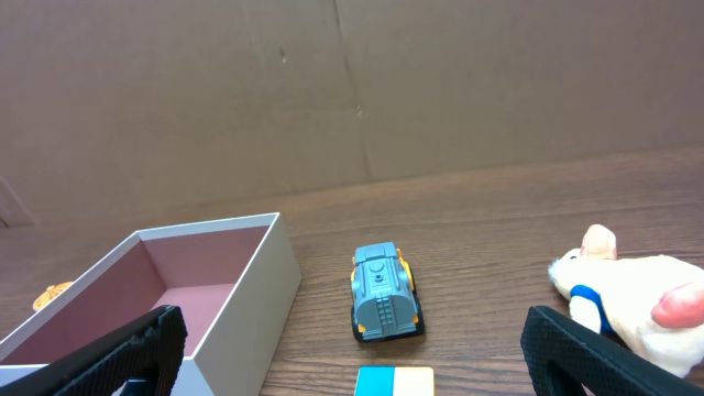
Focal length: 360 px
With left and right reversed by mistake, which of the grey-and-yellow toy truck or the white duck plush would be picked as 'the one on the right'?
the grey-and-yellow toy truck
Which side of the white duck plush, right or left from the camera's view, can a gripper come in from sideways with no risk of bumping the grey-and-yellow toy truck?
right
